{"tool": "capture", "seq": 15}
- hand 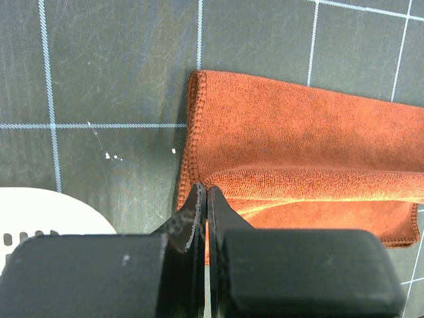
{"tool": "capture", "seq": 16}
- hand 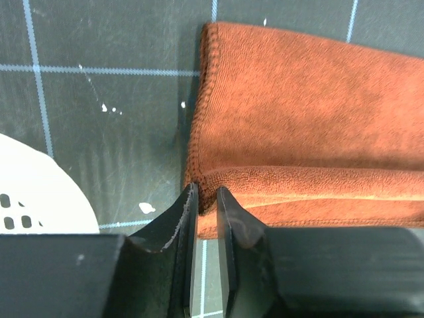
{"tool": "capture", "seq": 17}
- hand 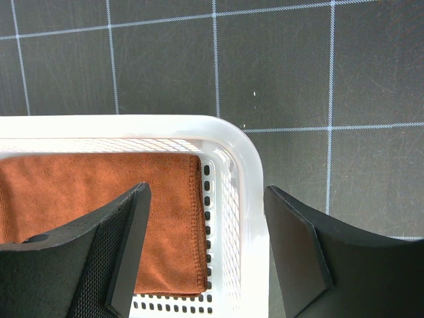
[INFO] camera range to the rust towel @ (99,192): 258 mm.
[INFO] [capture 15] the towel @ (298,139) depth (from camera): 239 mm.
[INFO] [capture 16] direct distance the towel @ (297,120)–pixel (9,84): 186 mm.
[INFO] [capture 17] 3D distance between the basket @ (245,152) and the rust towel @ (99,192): 174 mm.
